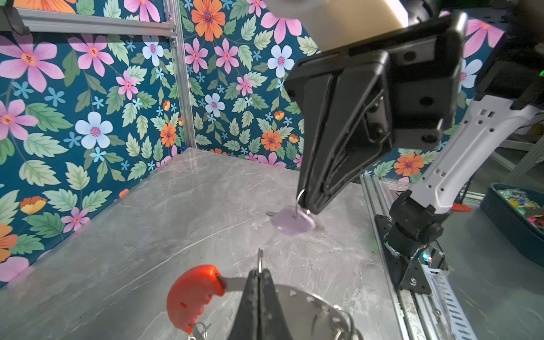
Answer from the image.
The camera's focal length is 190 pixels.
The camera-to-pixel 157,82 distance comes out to 647 millimeters.
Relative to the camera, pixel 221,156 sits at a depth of 780 millimeters.
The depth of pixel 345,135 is 109 millimeters.
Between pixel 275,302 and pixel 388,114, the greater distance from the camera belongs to pixel 388,114.
